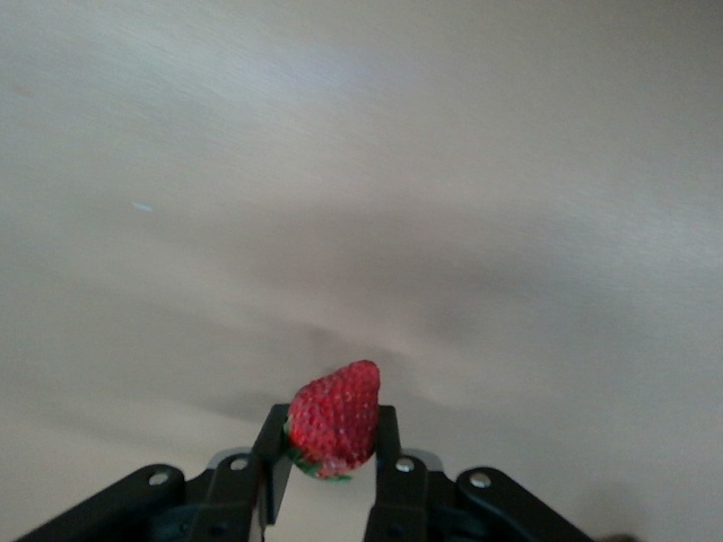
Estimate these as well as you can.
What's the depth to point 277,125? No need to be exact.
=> 15cm
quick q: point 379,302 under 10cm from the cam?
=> No
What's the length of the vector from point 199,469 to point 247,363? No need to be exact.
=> 5cm
